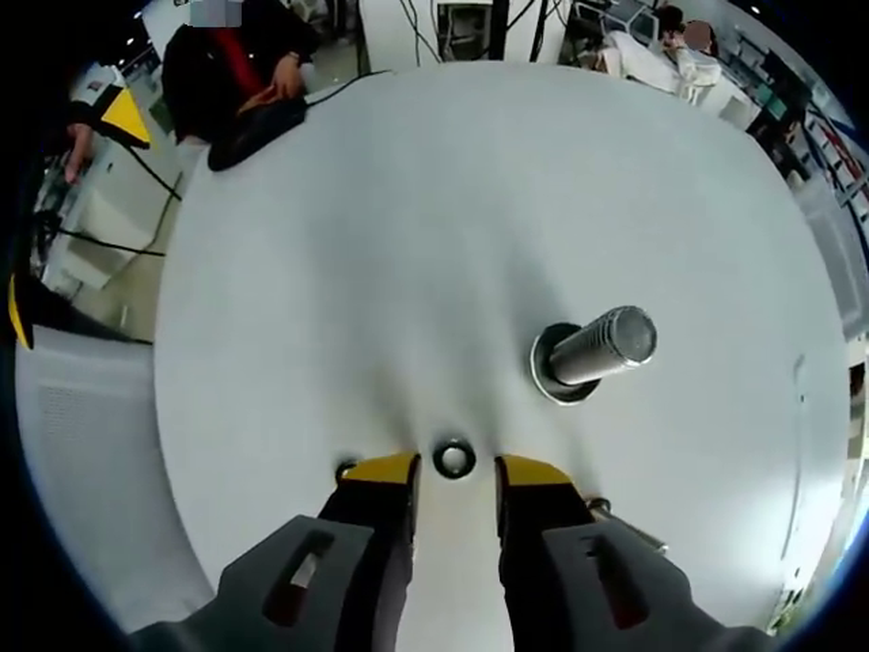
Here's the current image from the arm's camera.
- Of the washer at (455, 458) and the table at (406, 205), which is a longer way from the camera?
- the table
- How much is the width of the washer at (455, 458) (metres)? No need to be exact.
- 0.02m
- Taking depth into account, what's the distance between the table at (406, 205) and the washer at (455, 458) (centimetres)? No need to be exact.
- 14cm
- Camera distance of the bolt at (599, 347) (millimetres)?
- 76mm
